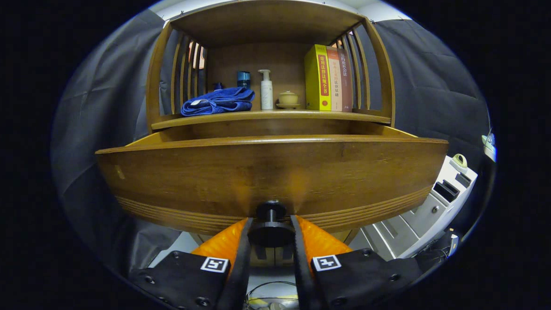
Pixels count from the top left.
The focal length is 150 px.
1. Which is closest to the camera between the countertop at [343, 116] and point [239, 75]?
The countertop at [343, 116]
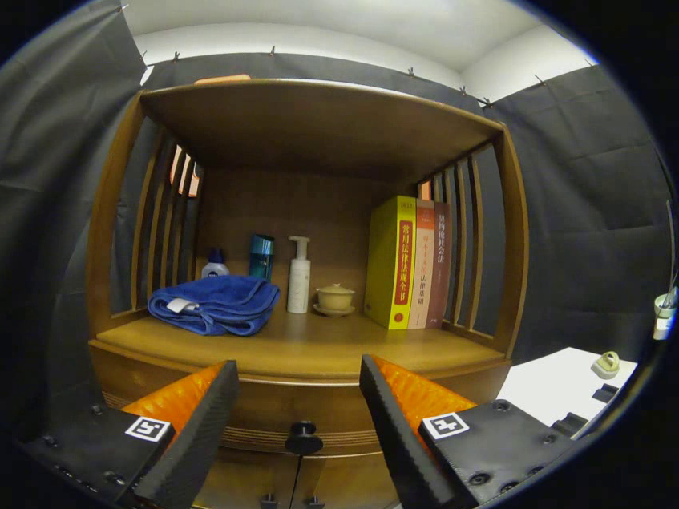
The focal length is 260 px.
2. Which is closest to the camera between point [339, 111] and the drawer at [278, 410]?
The drawer at [278, 410]
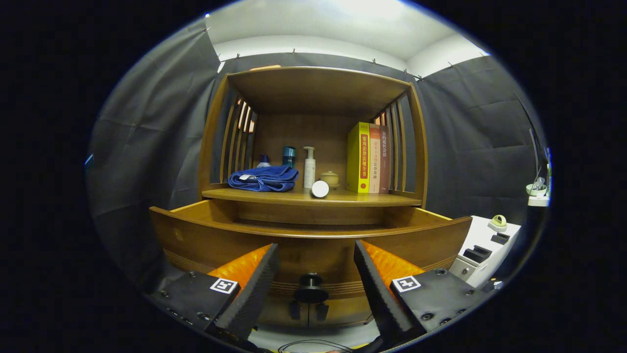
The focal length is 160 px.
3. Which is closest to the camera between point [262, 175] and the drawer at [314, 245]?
The drawer at [314, 245]
